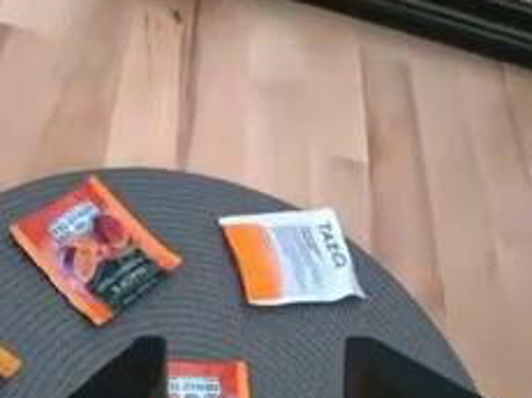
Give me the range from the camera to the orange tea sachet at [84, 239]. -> 16.8 inches.
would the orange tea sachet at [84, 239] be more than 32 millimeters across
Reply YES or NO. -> YES.
